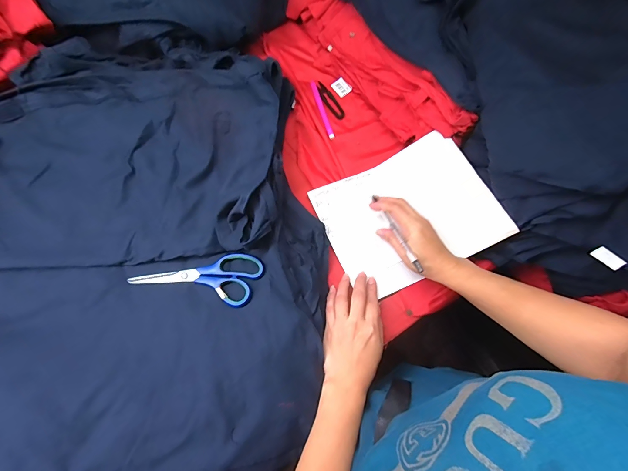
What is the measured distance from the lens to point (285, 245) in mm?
417

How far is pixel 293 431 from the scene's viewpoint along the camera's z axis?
38.1cm

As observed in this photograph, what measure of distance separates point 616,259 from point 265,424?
49.8 cm

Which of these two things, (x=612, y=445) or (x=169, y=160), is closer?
(x=612, y=445)

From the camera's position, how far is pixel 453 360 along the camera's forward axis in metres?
1.066

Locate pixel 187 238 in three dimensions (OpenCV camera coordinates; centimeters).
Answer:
(-17.8, 0.4, 43.7)

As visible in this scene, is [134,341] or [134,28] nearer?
[134,341]

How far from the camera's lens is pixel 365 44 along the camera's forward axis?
1.836 feet

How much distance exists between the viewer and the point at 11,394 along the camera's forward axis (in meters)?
0.348

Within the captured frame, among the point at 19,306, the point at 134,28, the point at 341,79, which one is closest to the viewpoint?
the point at 19,306

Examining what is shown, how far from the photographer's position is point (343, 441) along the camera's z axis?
13.36 inches

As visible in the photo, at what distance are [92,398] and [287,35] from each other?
68.3cm

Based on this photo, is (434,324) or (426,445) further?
(434,324)

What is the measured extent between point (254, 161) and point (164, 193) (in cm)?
14.6

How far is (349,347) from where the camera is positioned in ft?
1.319

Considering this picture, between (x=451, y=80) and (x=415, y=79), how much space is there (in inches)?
2.18

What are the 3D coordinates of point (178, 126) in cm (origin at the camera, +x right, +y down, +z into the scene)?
(-20.8, -16.8, 47.8)

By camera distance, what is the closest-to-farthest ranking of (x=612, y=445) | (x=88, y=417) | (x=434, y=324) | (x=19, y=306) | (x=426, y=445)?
(x=612, y=445) → (x=426, y=445) → (x=88, y=417) → (x=19, y=306) → (x=434, y=324)

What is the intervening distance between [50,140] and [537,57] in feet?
2.340

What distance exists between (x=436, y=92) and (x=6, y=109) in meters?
0.650

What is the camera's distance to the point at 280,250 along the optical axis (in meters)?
0.415

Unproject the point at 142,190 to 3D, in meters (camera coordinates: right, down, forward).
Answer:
(-0.253, -0.067, 0.456)

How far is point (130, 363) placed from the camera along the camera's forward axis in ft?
1.243
